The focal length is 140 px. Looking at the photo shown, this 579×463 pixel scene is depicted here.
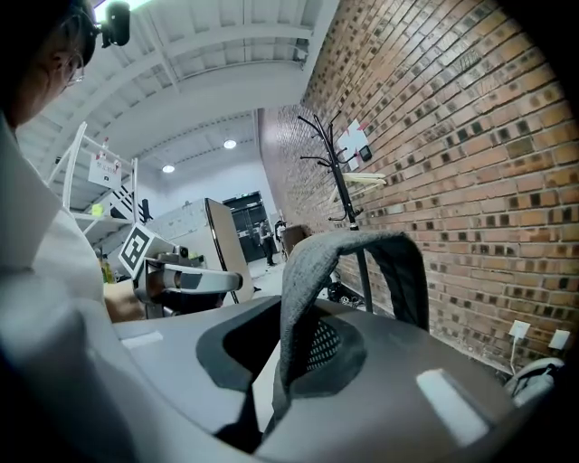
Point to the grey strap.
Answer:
(303, 263)

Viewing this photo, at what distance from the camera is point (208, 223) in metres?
1.747

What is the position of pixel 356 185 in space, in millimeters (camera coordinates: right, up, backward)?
(552, 364, -1029)

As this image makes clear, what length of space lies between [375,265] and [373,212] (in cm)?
47.3

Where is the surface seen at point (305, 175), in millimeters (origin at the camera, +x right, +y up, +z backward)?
(240, 833, -2006)

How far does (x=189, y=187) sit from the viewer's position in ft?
18.377

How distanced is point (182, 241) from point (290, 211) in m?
2.593

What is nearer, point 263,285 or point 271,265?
point 263,285

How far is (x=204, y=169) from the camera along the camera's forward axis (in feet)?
18.746

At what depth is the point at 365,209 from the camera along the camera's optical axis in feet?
3.363

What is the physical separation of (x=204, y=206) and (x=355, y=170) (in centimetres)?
190.1

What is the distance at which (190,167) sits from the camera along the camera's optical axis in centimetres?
559.4

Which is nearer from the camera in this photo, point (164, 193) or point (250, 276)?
point (250, 276)

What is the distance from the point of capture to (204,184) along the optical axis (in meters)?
5.730

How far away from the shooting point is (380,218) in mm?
891

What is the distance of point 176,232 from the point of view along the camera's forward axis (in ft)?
5.548

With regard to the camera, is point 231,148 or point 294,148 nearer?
point 294,148

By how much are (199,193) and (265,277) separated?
17.126ft
